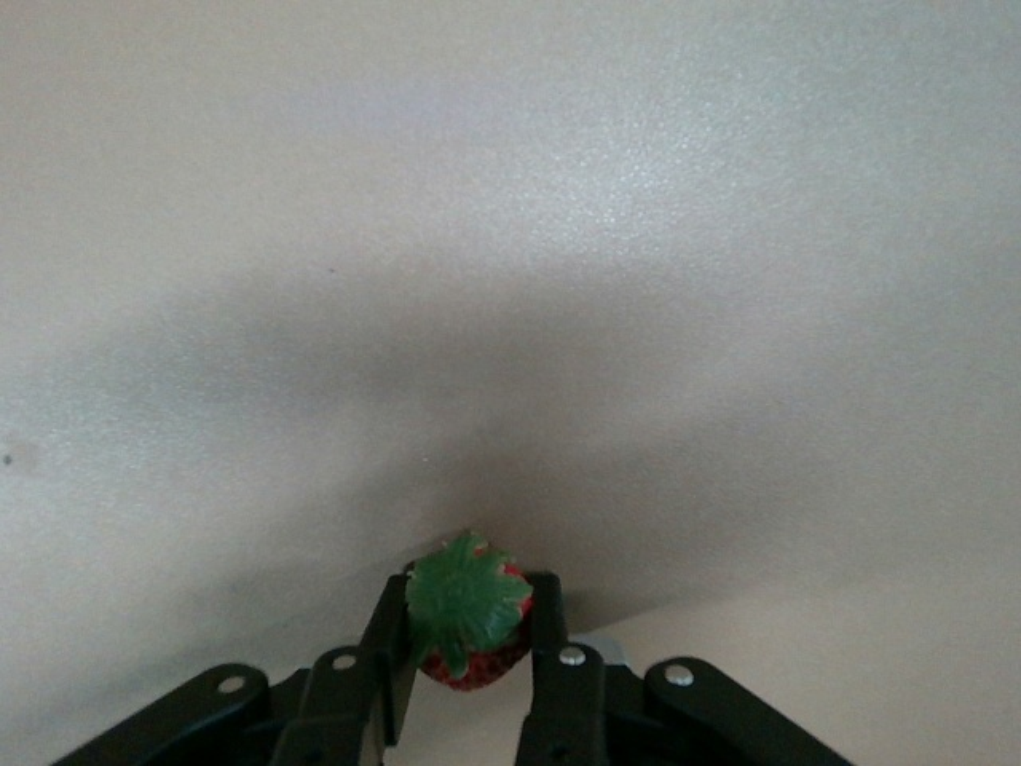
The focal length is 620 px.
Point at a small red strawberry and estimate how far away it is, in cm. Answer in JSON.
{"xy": [469, 597], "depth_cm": 13.6}
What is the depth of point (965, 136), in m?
0.136
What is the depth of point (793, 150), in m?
0.138
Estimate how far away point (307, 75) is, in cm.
13.7
